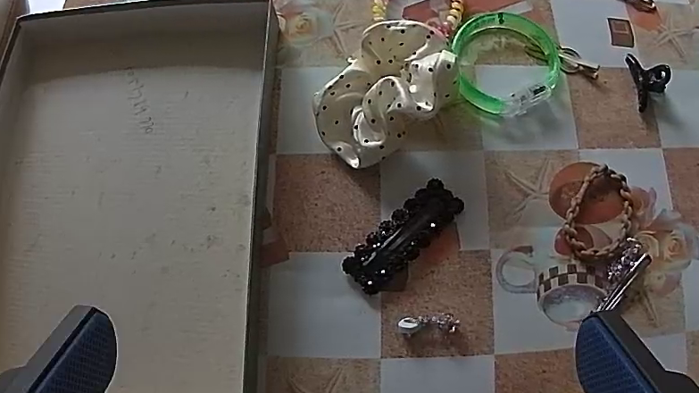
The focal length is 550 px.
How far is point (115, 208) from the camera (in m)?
0.342
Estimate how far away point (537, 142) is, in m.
0.347
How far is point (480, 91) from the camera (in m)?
0.347
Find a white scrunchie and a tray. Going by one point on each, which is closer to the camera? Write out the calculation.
White scrunchie: at (398, 80), depth ≈ 31.7 cm
Tray: at (120, 169), depth ≈ 35.2 cm
Compare the depths: 31.7 < 35.2
Closer: white scrunchie
